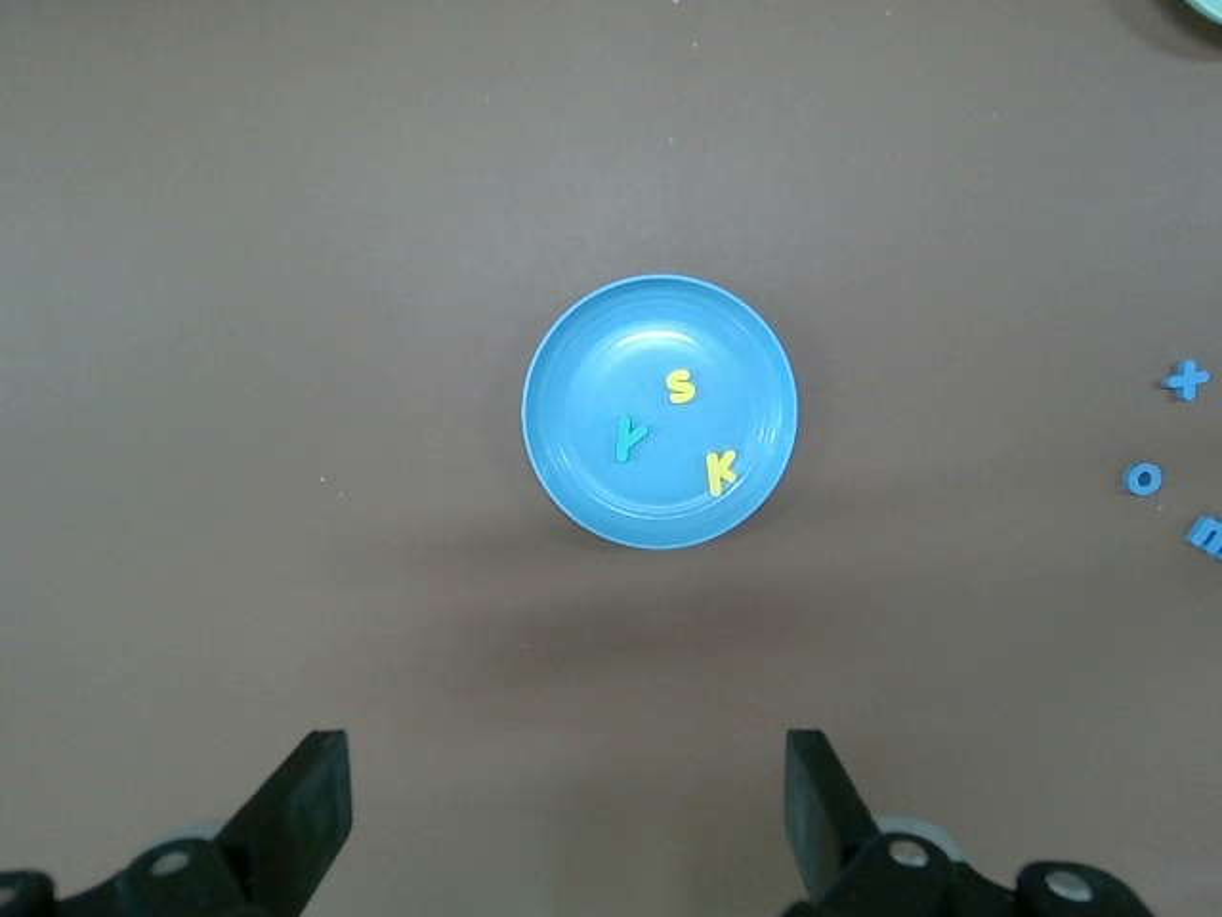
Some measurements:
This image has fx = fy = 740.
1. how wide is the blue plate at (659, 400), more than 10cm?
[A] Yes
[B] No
A
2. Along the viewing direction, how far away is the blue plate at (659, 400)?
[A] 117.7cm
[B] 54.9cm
B
